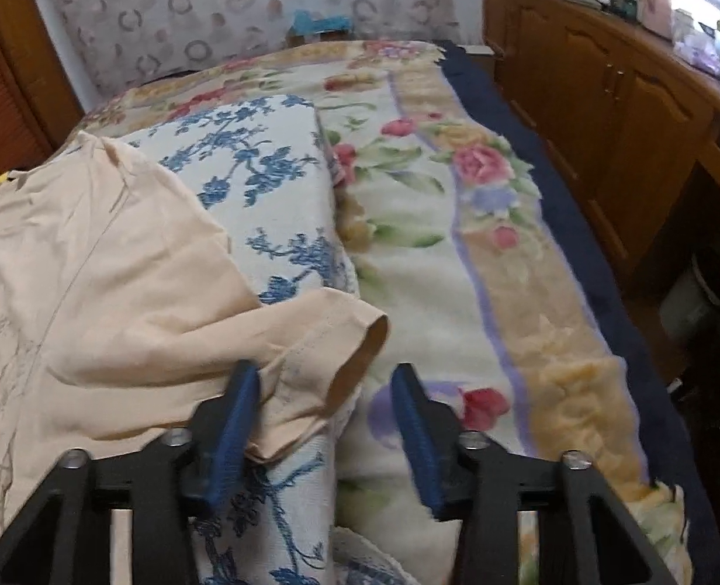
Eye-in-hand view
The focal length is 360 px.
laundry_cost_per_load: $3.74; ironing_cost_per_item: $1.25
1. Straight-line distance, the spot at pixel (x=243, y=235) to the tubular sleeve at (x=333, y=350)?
roughly 9.7 cm
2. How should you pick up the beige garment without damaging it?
Pinch the fabric gently, lift slowly
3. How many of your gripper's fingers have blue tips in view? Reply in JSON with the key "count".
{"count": 2}
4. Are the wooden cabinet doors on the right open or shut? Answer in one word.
Shut
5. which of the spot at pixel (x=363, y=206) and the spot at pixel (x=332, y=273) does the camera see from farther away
the spot at pixel (x=363, y=206)
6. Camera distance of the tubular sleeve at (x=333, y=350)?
roughly 12.0 cm
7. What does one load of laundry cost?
$3.74 per load
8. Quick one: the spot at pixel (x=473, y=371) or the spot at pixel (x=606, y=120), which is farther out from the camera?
the spot at pixel (x=606, y=120)
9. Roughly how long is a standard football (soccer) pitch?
About 105 metres
